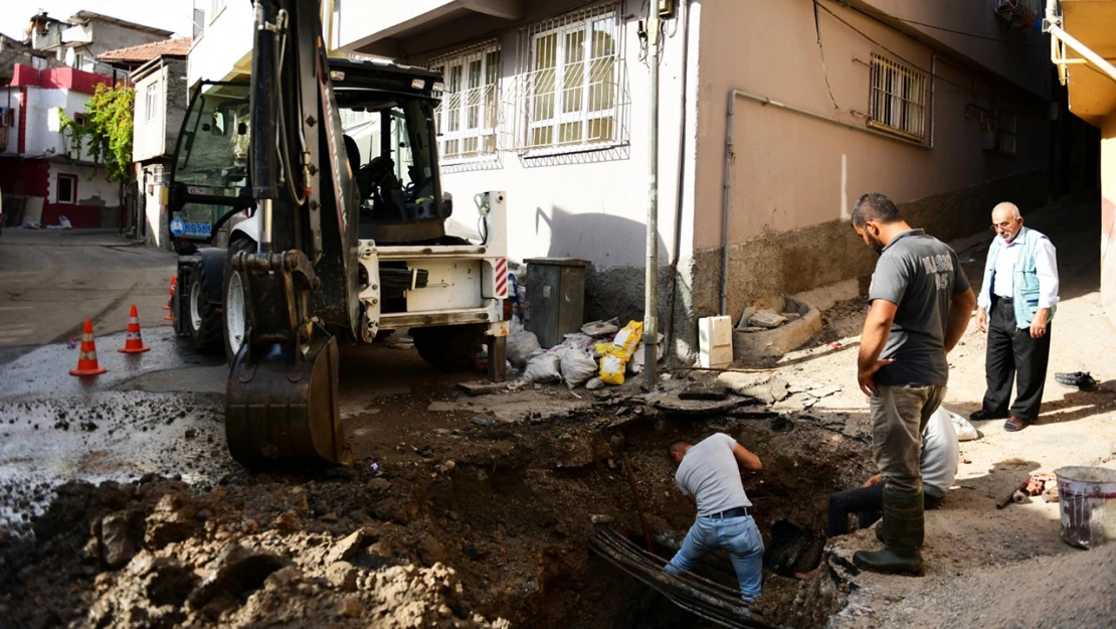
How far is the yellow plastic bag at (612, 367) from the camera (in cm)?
782.0
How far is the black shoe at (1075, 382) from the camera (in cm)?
674.2
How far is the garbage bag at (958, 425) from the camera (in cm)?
584.0
